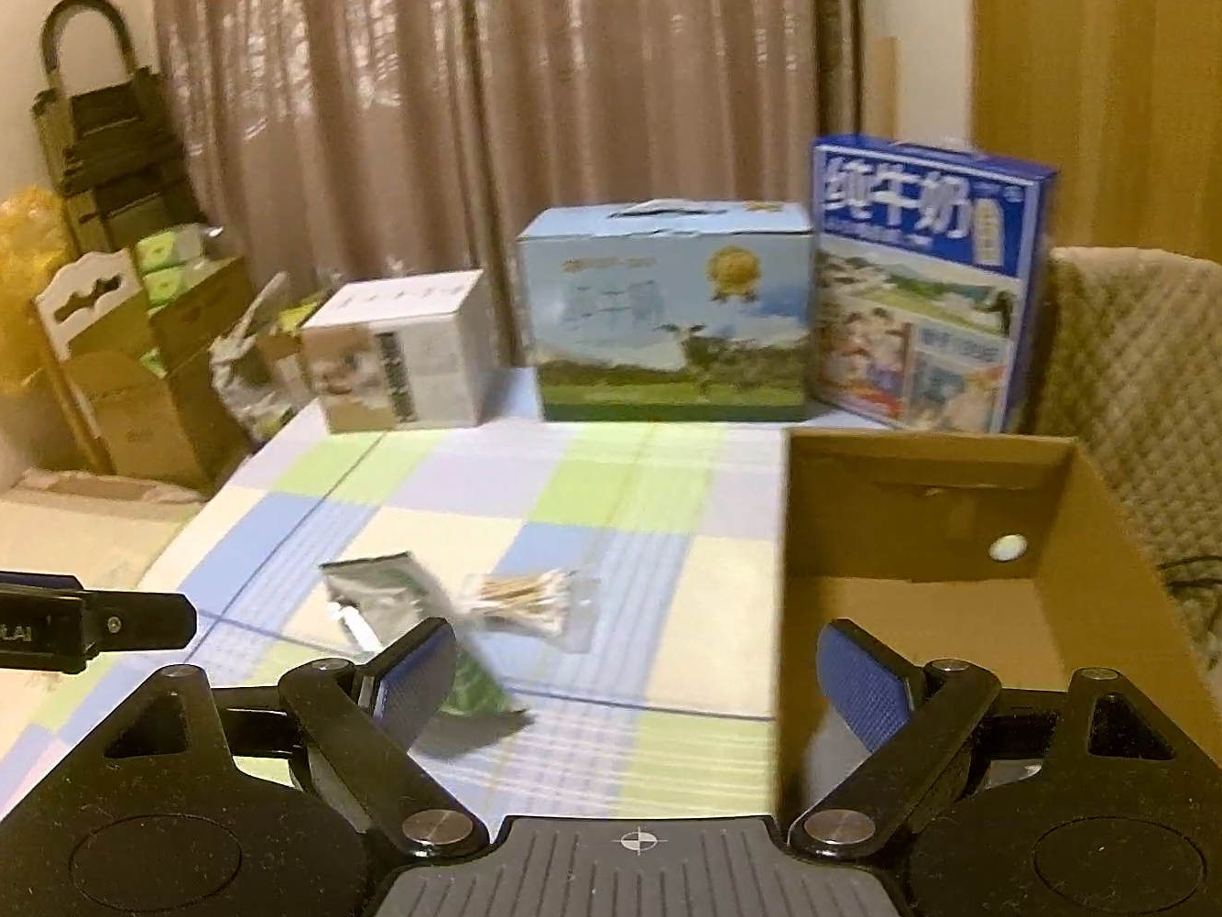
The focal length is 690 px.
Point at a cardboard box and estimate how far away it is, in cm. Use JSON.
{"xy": [662, 309], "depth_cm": 62.4}
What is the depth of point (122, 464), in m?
1.126
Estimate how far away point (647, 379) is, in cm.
66.7
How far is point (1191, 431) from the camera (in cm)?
61.0
